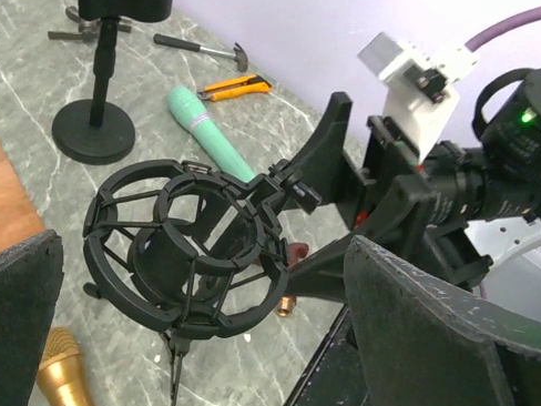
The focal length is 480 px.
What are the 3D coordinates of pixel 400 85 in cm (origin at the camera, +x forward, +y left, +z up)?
(31.3, -8.2, 7.5)

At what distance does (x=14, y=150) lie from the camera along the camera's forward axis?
1.867 feet

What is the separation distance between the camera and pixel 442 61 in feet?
0.966

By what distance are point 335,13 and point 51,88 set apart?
1.490 feet

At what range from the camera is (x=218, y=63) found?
821 mm

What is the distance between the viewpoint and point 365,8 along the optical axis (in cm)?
74.1

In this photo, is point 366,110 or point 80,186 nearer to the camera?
point 80,186

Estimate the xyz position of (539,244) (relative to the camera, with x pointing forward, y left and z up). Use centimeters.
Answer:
(53.6, -28.3, -4.3)

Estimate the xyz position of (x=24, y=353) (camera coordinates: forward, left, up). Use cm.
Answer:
(11.5, 6.1, -3.8)

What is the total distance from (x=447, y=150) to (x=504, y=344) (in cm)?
30.9

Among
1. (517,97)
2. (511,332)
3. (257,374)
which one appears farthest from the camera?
(257,374)

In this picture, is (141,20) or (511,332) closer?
(511,332)

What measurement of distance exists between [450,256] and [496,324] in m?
0.476

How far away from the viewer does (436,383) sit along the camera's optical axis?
0.090 meters

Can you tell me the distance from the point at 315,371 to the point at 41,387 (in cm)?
29.3

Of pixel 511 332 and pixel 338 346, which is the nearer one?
pixel 511 332

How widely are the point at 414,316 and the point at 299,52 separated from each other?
795 mm

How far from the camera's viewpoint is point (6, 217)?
0.504 m

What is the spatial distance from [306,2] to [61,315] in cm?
60.4

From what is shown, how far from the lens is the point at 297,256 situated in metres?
0.618

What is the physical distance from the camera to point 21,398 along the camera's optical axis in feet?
0.375

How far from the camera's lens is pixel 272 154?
2.424ft

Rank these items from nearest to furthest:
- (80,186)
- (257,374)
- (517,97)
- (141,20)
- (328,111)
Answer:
(517,97) < (328,111) < (141,20) < (257,374) < (80,186)
